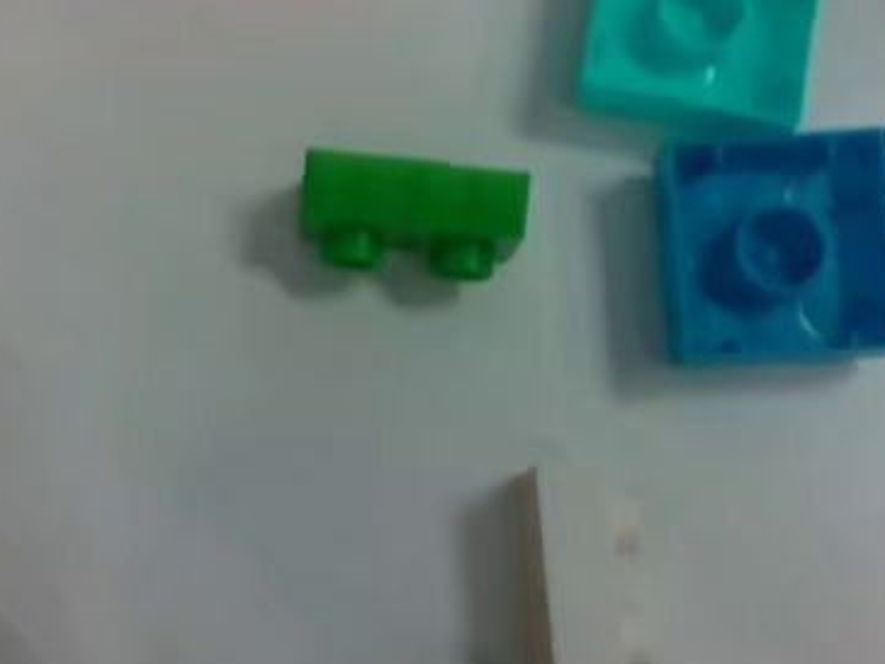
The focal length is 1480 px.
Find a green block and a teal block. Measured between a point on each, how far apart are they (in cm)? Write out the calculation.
Green block: at (419, 207), depth ≈ 20.4 cm
Teal block: at (706, 6), depth ≈ 21.7 cm
Offset across the image ≈ 5.2 cm
Depth offset = 21.7 − 20.4 = 1.3 cm
Distance = √(offset across the image² + depth offset²) = √(5.2² + 1.3²) = 5.4 cm
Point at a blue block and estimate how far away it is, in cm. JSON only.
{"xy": [784, 246], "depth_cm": 21.2}
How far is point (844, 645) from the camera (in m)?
0.209
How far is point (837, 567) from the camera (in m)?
0.211
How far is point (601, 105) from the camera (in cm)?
22.0
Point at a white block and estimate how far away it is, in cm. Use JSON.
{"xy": [579, 587], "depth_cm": 19.6}
